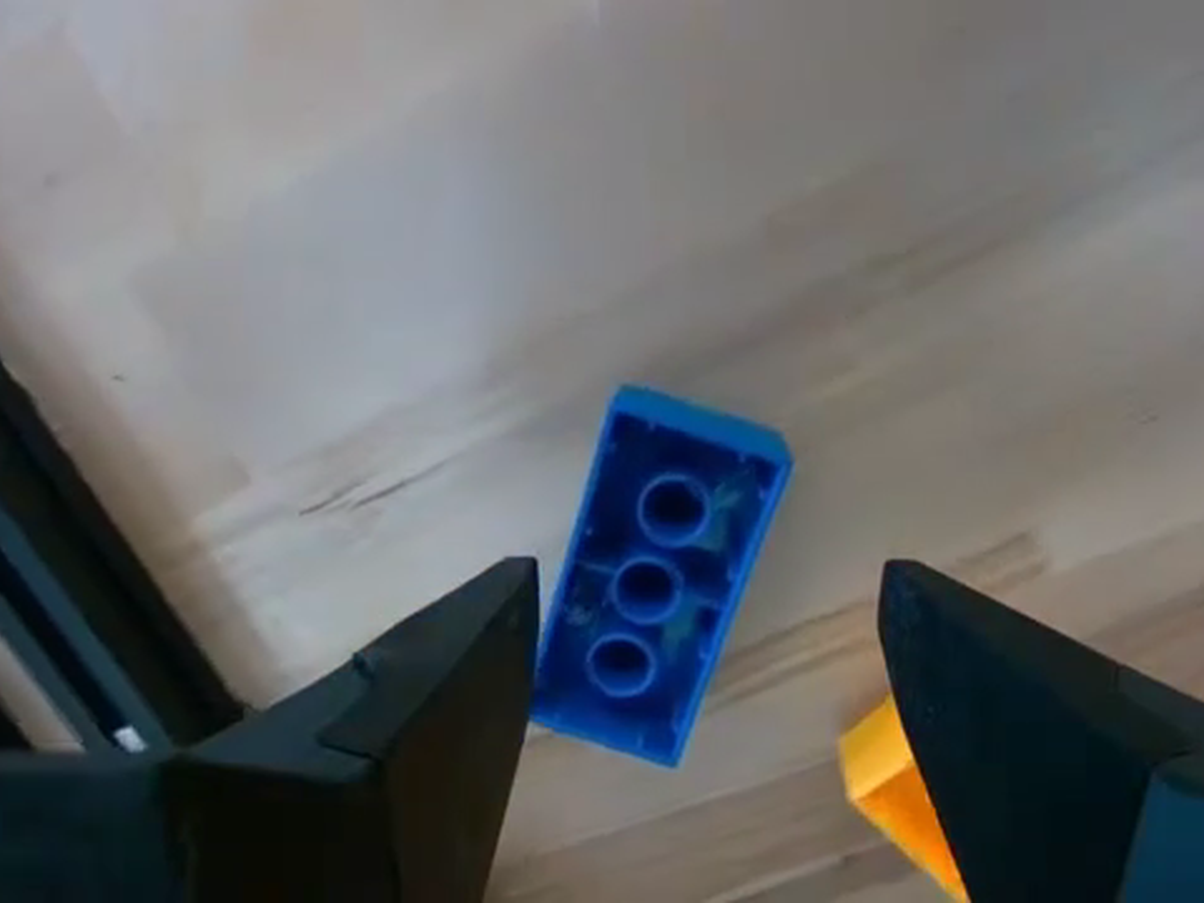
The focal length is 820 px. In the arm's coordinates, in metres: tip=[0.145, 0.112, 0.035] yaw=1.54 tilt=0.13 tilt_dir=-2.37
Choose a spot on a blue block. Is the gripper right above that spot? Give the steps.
Blue block: pixel (691, 465)
Where the gripper would land: (727, 512)
Gap right in the picture ~ -0.007 m
Gap up in the picture ~ 0.008 m
Picture right, in the arm's axes = (cos(yaw), sin(yaw)) = (cos(1.54), sin(1.54)) = (0.031, 1.000)
Picture up, in the arm's axes = (-sin(yaw), cos(yaw)) = (-1.000, 0.031)
Move = gap right * picture right + gap up * picture up = -0.007 * (0.031, 1.000) + 0.008 * (-1.000, 0.031) = (-0.008, -0.007) m
New position = tip + move = (0.145, 0.112) + (-0.008, -0.007) = (0.137, 0.105) m
Length of the move = sqrt((-0.008)**2 + (-0.007)**2) = 0.011 m
Lined up (within 0.02 m)? 0.011 < 0.02, so yes
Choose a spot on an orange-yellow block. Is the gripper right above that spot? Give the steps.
Orange-yellow block: pixel (886, 788)
Where the gripper would land: (727, 512)
Gap right in the picture ~ 0.032 m
Gap up in the picture ~ -0.058 m
Picture right, in the arm's axes = (cos(yaw), sin(yaw)) = (cos(1.54), sin(1.54)) = (0.031, 1.000)
Picture up, in the arm's axes = (-sin(yaw), cos(yaw)) = (-1.000, 0.031)
Move = gap right * picture right + gap up * picture up = 0.032 * (0.031, 1.000) + (-0.058) * (-1.000, 0.031) = (0.059, 0.030) m
New position = tip + move = (0.145, 0.112) + (0.059, 0.030) = (0.204, 0.142) m
Length of the move = sqrt(0.059**2 + 0.030**2) = 0.066 m
Lined up (within 0.02 m)? 0.066 >= 0.02, so no
